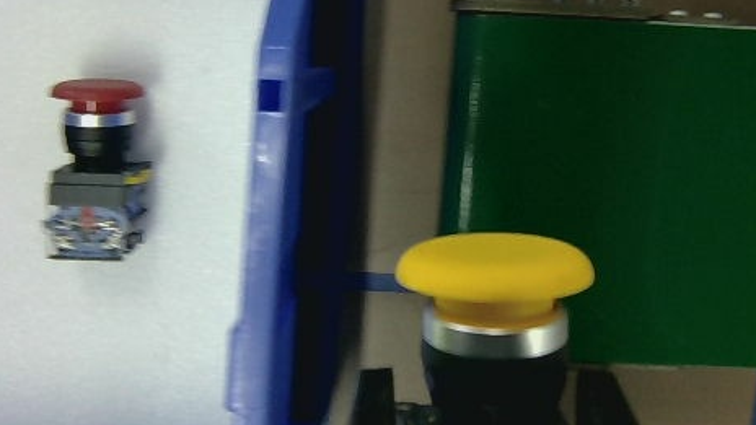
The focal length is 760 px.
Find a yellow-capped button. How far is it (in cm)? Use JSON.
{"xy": [486, 279], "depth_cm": 15.3}
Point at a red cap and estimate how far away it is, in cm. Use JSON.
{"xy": [95, 95], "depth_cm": 31.7}
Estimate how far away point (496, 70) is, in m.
0.315
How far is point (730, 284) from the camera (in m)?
0.333
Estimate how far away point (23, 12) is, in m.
0.346
